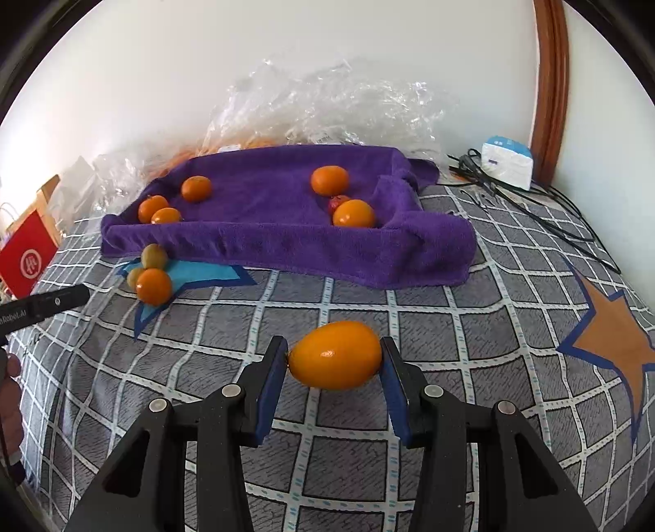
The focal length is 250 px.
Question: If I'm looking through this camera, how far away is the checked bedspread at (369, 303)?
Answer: Around 16.2 centimeters

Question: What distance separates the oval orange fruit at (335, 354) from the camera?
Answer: Around 9.8 centimeters

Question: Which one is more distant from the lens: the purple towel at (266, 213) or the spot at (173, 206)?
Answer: The spot at (173, 206)

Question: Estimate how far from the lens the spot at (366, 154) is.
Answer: Around 30.0 centimeters

